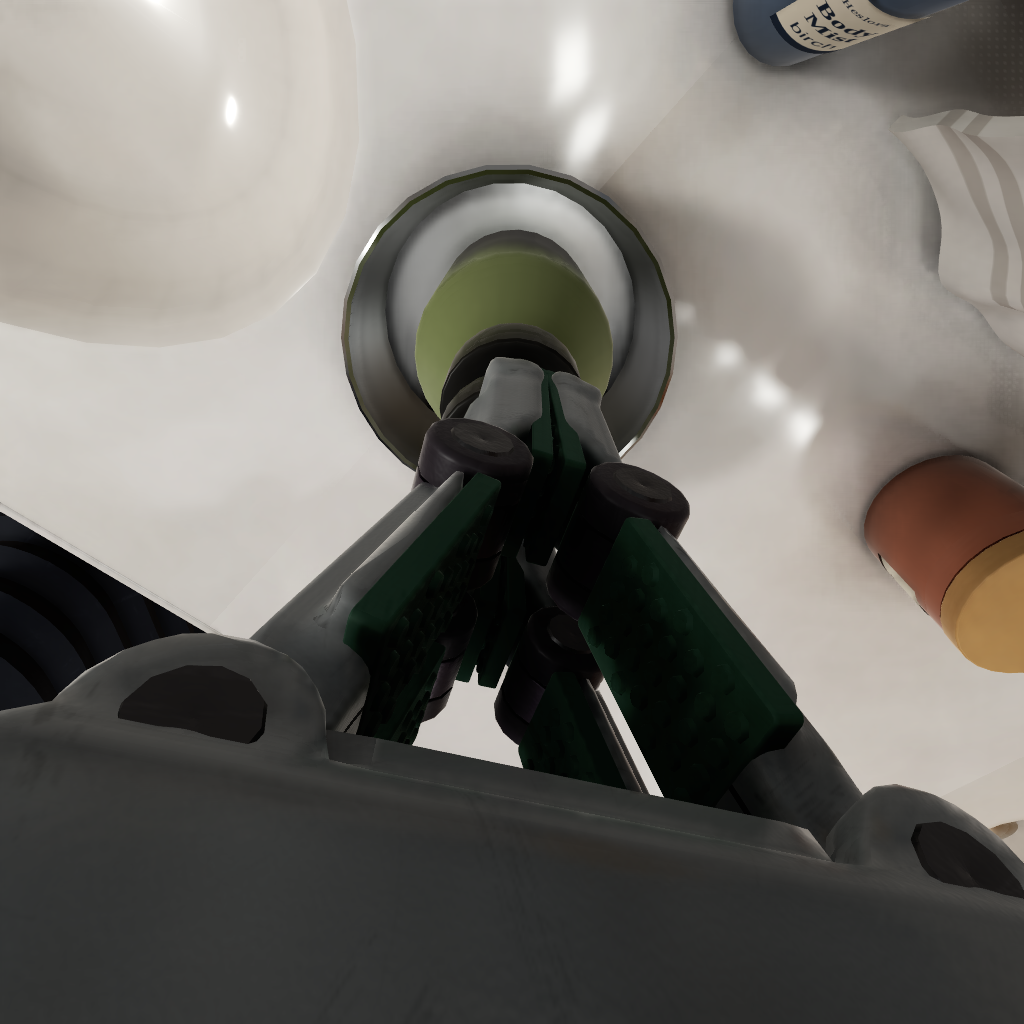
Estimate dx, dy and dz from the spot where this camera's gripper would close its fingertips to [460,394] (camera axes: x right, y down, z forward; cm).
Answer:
(-1.2, -2.5, 1.2)

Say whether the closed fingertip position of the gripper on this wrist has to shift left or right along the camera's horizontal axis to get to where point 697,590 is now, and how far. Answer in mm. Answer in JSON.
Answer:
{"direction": "right", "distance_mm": 22}

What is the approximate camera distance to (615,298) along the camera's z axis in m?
0.298

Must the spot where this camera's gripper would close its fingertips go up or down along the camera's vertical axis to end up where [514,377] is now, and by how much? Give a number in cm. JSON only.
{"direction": "up", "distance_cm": 2.4}

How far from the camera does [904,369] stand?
0.318 meters

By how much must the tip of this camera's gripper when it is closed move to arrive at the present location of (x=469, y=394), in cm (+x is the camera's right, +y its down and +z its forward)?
(-1.0, -2.4, 0.7)

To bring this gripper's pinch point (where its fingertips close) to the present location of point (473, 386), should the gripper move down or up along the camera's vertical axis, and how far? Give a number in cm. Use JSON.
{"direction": "up", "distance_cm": 2.7}

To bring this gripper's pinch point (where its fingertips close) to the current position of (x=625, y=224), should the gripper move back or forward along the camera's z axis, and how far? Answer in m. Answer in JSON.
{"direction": "forward", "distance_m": 0.099}

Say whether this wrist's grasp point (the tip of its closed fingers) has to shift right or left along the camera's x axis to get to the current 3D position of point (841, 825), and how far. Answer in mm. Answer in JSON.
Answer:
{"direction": "right", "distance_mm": 27}

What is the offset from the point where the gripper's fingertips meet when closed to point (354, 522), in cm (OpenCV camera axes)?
(-9.6, 0.9, 23.7)

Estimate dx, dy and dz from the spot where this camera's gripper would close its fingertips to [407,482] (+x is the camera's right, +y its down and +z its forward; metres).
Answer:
(-0.061, -0.015, 0.224)

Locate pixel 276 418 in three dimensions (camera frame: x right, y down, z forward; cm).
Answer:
(-13.0, -5.2, 33.4)

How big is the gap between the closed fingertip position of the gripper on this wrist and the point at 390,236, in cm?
16.8

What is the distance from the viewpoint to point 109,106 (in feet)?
1.198

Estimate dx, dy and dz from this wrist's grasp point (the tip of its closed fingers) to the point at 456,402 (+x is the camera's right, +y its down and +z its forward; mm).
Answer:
(-13, -23, 9)

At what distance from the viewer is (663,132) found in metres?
0.266

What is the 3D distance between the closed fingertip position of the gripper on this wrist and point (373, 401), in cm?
16.5
